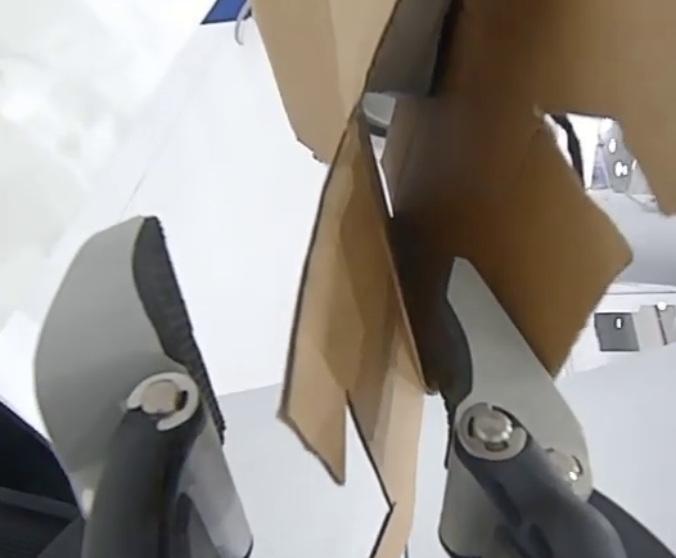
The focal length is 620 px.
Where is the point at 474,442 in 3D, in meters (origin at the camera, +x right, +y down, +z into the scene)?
(0.019, 0.023, 0.086)

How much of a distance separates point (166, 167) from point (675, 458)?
1.792 metres

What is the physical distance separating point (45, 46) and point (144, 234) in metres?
0.308

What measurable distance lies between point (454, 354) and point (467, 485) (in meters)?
0.032

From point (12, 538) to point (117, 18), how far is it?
61.6 cm

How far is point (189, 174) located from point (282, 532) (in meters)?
1.815

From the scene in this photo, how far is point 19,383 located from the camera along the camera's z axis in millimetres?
788

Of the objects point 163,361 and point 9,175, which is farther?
point 9,175

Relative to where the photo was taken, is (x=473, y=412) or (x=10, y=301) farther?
(x=10, y=301)

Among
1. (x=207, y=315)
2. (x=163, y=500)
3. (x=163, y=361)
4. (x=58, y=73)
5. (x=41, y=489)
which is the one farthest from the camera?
(x=207, y=315)

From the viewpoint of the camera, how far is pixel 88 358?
0.325 ft

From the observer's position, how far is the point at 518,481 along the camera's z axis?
0.261 feet

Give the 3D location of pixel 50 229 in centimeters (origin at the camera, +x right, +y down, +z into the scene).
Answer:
(-16.7, -2.9, 36.5)

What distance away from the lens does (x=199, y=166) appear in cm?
214.6

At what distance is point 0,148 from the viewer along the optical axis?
330 millimetres

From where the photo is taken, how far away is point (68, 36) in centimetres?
38.2

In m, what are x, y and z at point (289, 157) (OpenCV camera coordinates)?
(-0.242, -0.616, 3.153)

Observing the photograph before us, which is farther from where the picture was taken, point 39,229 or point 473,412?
point 39,229

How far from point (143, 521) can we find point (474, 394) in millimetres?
51

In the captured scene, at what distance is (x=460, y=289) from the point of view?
122mm

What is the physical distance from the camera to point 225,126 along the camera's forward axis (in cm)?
237.8

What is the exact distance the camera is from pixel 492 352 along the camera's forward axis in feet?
0.344

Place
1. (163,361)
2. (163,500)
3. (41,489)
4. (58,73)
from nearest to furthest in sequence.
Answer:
(163,500)
(163,361)
(58,73)
(41,489)
